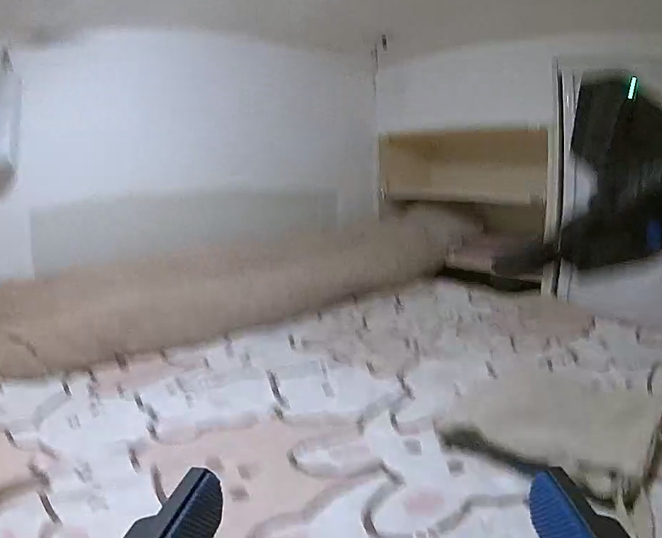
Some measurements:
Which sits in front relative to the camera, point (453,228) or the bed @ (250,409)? Should be the bed @ (250,409).
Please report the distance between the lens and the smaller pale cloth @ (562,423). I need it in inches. Approximately 21.9 in.
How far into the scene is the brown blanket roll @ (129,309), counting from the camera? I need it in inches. Maybe 39.9 in.
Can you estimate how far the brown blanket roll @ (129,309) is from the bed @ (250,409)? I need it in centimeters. It's about 47.3 cm.
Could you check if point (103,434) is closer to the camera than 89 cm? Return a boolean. True
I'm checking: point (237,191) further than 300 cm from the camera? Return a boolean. False
